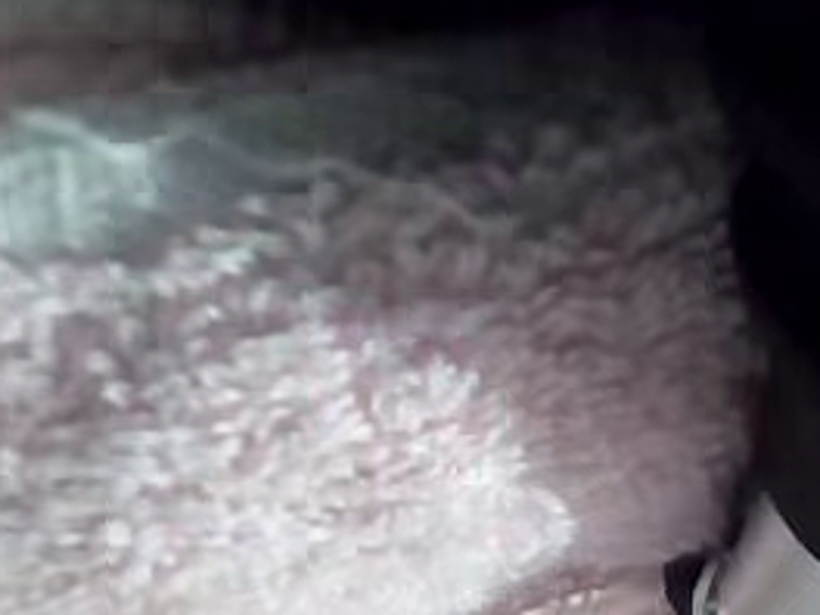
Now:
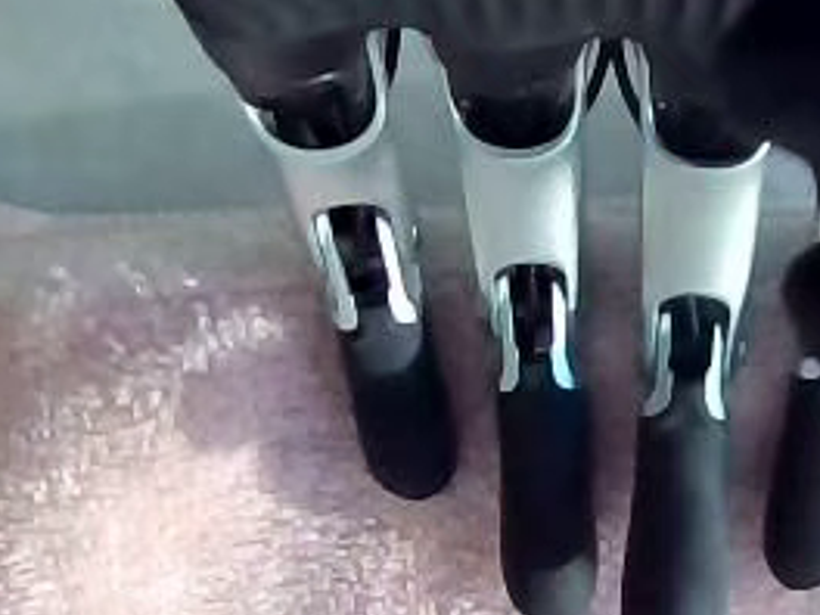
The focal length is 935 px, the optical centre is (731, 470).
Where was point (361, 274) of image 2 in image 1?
moved
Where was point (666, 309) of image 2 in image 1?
moved
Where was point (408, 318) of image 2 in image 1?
moved
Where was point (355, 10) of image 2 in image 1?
on the gripper
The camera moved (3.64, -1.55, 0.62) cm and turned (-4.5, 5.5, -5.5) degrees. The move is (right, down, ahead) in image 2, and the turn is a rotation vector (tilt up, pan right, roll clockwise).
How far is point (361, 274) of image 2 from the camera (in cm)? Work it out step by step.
Match in image 1: it moved, so can't triangulate
Depth by eye ≈ 13.3 cm
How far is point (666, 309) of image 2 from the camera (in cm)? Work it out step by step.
Match in image 1: it moved, so can't triangulate
Depth by eye ≈ 13.9 cm
